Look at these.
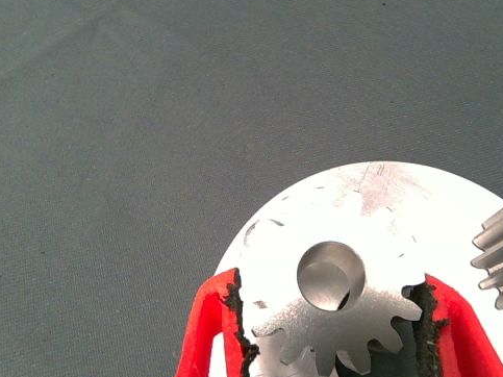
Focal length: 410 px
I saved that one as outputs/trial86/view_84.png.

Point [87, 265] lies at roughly 15 cm from the camera.
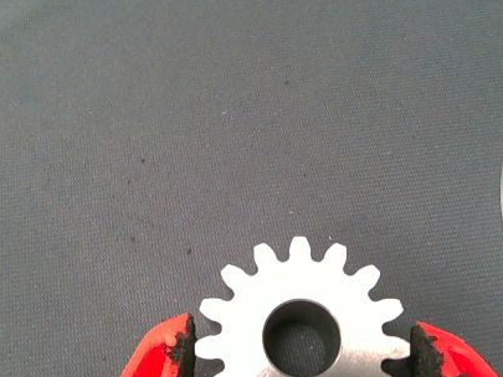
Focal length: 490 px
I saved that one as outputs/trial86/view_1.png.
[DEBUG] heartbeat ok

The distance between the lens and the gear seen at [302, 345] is 11 cm.
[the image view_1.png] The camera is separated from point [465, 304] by 12 cm.
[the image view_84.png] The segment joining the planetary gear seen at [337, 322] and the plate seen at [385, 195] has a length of 7 cm.
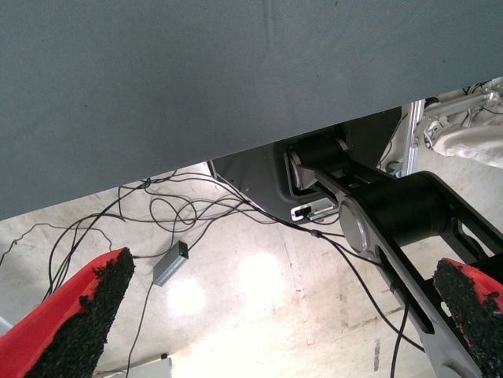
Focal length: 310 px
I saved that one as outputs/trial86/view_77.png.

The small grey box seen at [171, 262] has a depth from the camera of 132 cm.
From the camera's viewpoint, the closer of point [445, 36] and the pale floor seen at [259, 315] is point [445, 36].
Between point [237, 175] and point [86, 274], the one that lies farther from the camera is point [237, 175].
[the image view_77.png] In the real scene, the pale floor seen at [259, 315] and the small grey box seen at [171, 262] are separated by 75 cm, point to point.
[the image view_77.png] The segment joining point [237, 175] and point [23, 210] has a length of 70 cm.
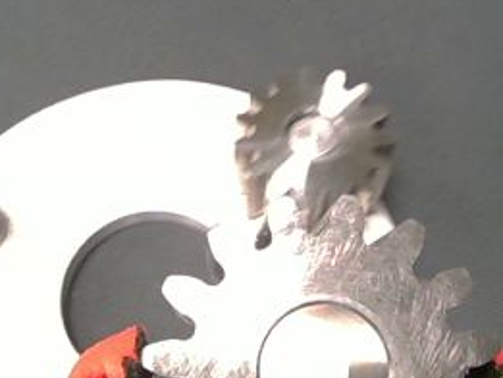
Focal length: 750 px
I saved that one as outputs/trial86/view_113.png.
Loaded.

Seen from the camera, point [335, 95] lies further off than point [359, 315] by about 10 cm.
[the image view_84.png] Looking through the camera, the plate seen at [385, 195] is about 14 cm away.
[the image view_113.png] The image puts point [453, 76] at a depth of 23 cm.
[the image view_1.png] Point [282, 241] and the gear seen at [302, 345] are 3 cm apart.
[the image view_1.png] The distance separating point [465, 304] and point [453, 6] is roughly 9 cm.
